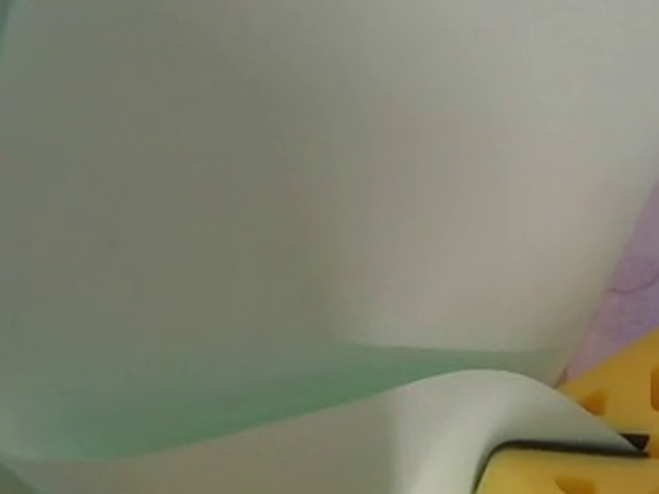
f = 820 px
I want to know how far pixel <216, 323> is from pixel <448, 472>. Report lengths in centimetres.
about 5.2 centimetres

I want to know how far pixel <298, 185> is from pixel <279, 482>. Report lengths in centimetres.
about 3.4 centimetres

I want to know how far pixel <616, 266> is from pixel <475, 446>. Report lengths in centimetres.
about 3.9 centimetres

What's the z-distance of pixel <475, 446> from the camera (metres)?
about 0.112 metres

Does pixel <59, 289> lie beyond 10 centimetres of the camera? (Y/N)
N

